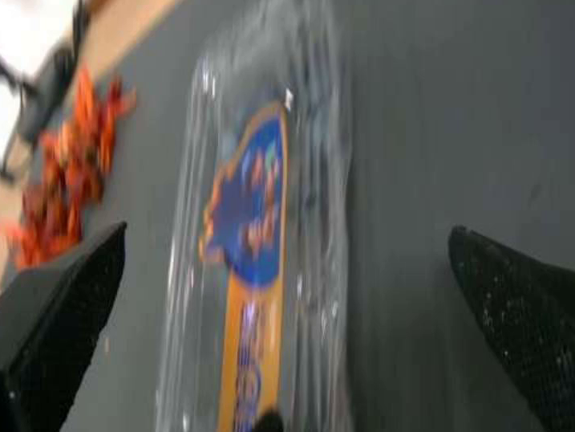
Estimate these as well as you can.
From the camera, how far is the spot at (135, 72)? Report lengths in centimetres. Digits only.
46.3
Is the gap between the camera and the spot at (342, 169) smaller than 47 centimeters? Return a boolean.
True
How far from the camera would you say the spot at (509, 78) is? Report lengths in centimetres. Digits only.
17.2
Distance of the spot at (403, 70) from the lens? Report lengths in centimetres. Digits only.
20.8
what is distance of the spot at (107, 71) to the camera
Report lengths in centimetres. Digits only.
53.0
